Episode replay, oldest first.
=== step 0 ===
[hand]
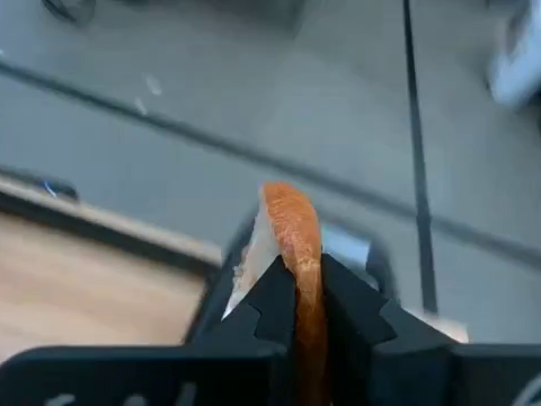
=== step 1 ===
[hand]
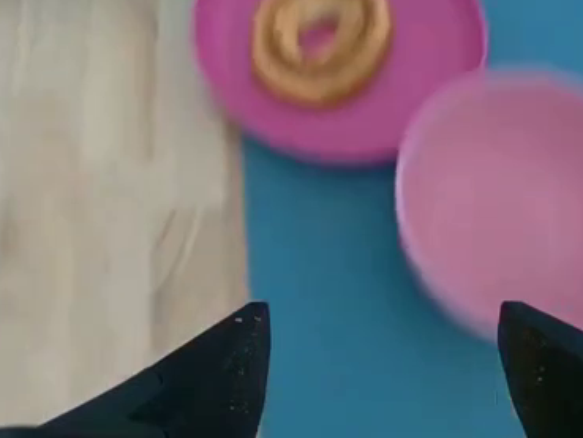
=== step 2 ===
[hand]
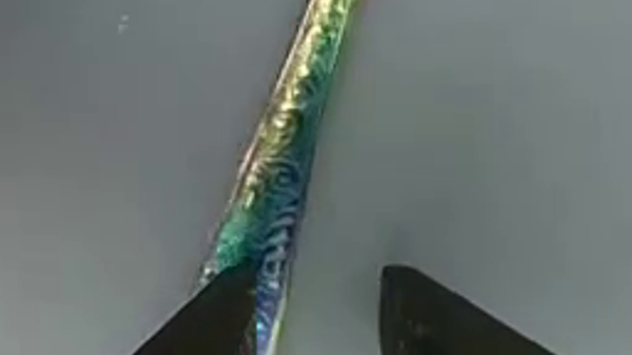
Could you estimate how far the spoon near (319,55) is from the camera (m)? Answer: 0.11 m or so.
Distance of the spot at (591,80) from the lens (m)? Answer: It's roughly 0.10 m from the lens.
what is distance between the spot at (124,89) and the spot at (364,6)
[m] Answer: Roughly 0.03 m.
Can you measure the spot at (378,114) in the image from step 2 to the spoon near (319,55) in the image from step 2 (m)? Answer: My estimate is 0.01 m.
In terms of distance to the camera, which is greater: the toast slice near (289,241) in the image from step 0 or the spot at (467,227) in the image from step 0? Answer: The spot at (467,227) in the image from step 0 is farther.
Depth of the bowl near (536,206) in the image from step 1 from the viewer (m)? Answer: I'd say 0.31 m.
